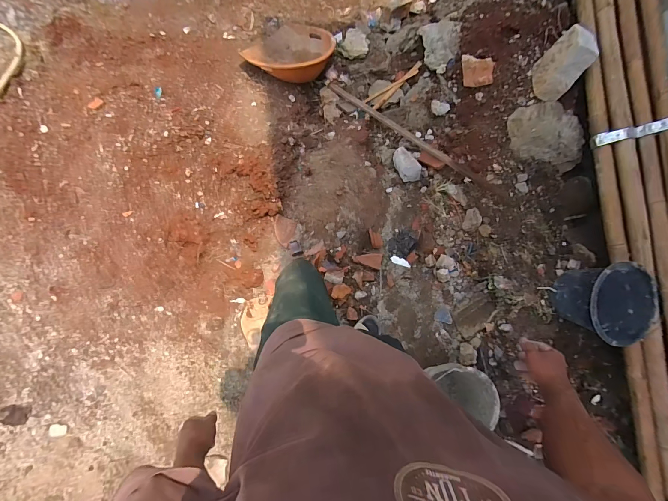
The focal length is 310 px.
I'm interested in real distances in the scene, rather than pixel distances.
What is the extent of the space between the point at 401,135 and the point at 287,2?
3.445 feet

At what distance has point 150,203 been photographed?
119.7 centimetres

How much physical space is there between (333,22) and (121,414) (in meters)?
2.10

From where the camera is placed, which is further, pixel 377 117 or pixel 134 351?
pixel 377 117

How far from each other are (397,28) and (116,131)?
4.908ft

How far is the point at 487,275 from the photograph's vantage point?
4.115ft

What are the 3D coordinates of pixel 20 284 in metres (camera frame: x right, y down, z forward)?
(-1.095, 0.118, 1.098)

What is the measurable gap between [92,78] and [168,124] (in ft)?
1.65

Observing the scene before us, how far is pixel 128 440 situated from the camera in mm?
1051

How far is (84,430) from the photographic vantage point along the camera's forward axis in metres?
1.03

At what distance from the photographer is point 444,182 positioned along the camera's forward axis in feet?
4.54

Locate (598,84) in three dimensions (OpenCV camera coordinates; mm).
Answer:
(1041, -654, 1237)

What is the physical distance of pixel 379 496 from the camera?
19.3 centimetres

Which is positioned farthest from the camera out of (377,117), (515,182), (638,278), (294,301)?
(377,117)

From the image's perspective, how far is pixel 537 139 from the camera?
1.30 meters

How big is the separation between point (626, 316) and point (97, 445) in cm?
186.3

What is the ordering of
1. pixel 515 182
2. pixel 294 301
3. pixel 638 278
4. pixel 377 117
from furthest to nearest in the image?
pixel 377 117 > pixel 515 182 > pixel 638 278 > pixel 294 301

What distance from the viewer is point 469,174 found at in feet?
4.38

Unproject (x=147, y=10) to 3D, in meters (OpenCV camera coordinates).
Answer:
(-0.989, -1.278, 1.669)

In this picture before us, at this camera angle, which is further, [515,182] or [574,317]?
[515,182]

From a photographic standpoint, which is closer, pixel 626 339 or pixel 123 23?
pixel 626 339

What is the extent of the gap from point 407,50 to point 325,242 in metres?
1.14

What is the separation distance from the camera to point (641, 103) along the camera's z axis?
3.868ft
